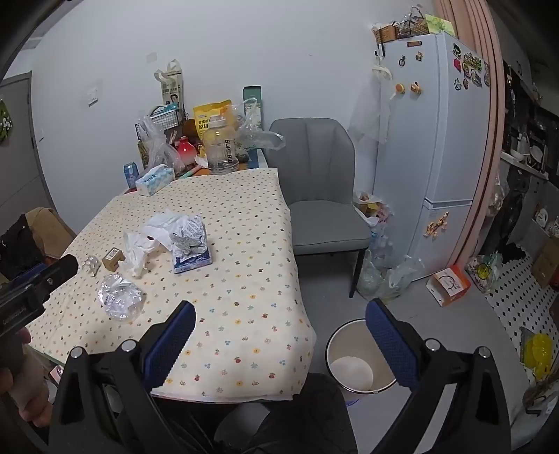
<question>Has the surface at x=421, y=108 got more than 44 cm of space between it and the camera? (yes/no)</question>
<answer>yes</answer>
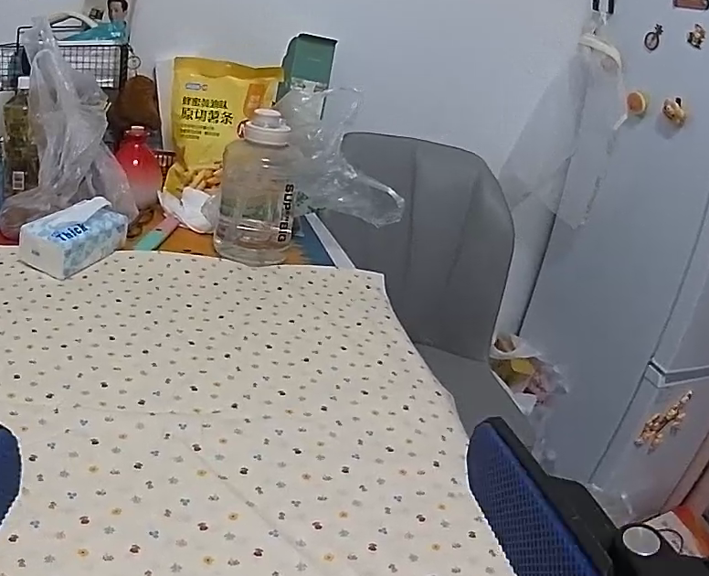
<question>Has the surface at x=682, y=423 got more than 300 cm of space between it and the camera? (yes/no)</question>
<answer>no</answer>
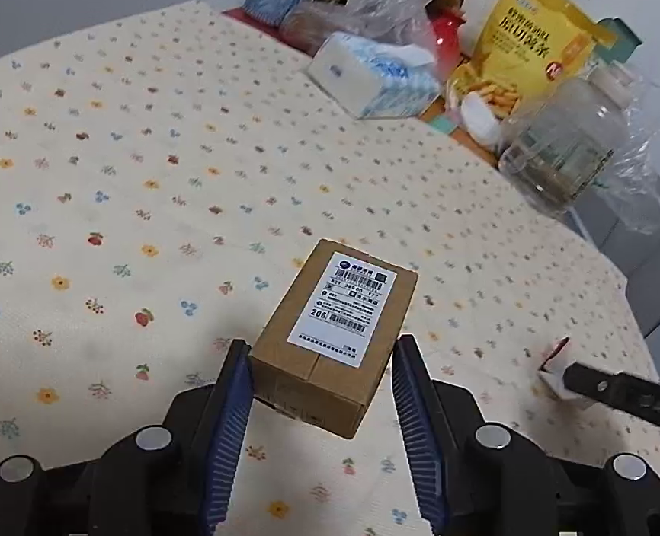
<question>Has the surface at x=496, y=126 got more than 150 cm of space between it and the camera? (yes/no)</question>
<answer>no</answer>
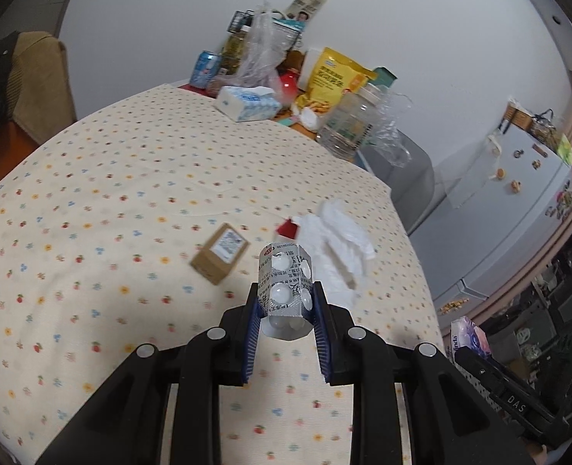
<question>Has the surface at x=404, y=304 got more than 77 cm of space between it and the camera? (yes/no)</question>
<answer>no</answer>
